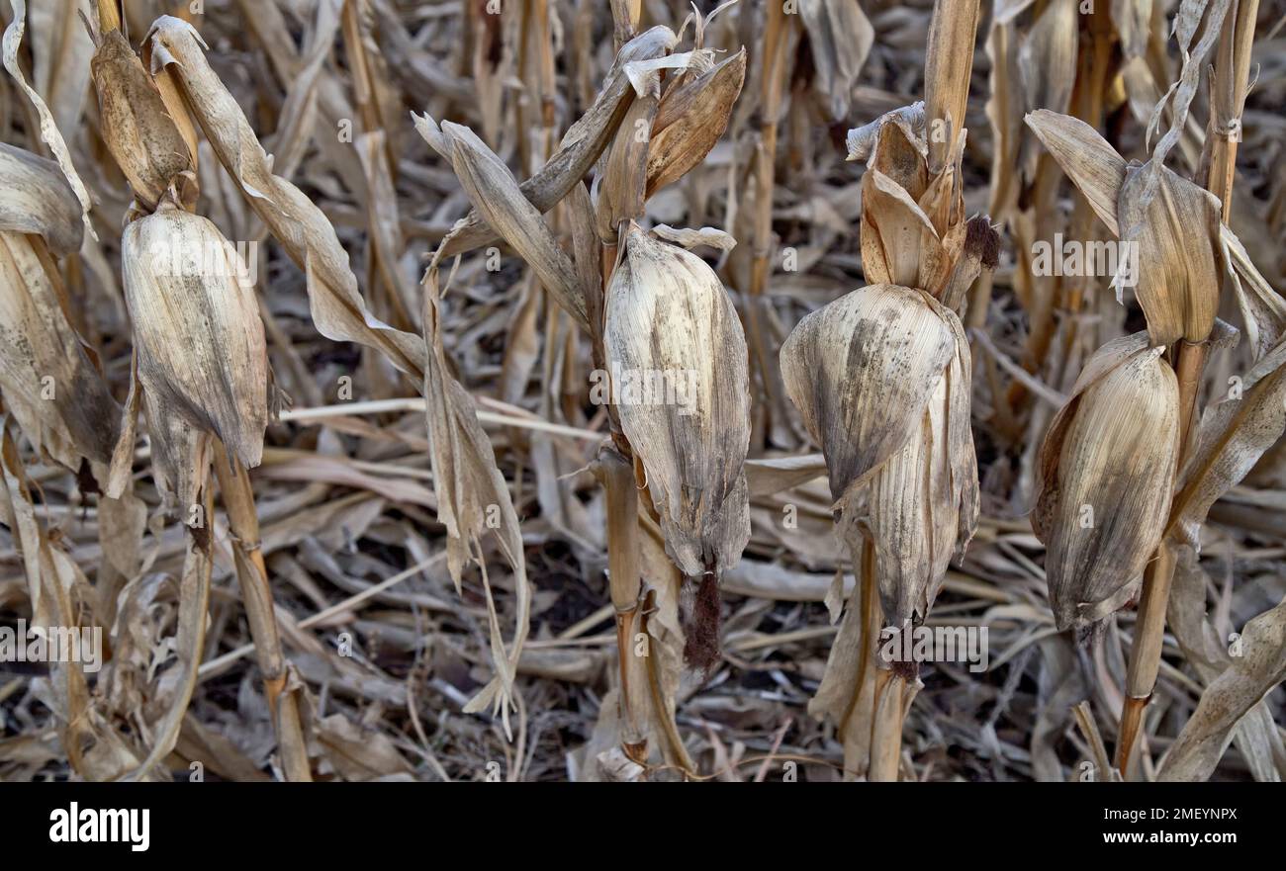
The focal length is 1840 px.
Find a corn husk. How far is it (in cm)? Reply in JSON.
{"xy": [718, 406], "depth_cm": 108.4}
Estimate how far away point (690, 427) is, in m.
1.08
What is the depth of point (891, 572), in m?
1.13
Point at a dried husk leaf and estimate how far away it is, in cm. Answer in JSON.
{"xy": [474, 505], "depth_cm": 120.6}
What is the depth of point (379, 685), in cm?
164.8
